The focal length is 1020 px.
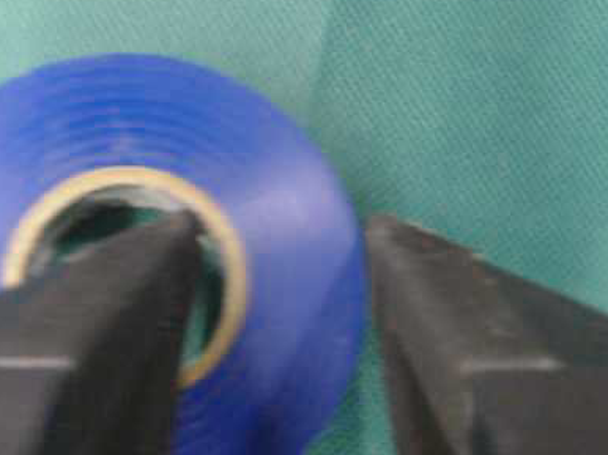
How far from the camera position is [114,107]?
0.488ft

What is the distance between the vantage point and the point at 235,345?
0.15 metres

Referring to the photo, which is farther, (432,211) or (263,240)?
(432,211)

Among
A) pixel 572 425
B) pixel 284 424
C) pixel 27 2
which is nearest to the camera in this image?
pixel 572 425

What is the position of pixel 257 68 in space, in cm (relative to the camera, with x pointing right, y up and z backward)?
(-0.8, 2.8, -17.9)

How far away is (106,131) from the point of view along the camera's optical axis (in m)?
0.15

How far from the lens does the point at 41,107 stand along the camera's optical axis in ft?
0.48

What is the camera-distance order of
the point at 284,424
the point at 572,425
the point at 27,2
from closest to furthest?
the point at 572,425, the point at 284,424, the point at 27,2

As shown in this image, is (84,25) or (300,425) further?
(84,25)

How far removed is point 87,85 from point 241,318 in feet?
0.13

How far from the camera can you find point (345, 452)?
173 millimetres

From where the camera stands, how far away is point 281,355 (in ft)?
0.49

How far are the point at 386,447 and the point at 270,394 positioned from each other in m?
0.04

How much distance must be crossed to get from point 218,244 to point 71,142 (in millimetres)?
26

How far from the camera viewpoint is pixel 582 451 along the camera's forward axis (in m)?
0.08

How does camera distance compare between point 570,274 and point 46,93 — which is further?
point 570,274

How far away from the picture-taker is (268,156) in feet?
0.50

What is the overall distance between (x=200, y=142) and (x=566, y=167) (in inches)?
2.86

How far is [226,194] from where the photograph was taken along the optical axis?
15.0cm

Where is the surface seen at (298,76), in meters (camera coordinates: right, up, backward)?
(-0.001, 0.027, -0.181)

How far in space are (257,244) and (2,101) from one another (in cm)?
4.2

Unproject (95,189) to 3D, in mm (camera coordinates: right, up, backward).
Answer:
(-30, 5, -147)
